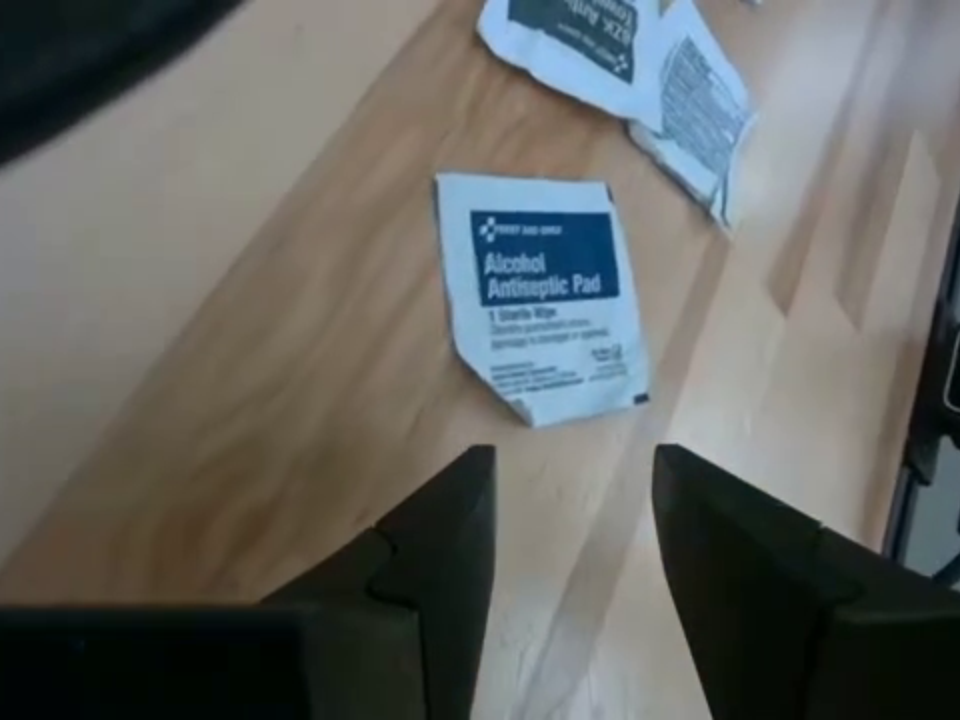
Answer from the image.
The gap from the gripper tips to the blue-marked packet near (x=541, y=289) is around 0.04 m.
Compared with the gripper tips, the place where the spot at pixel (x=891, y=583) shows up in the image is lower.
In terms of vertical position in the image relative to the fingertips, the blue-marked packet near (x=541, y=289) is further up.
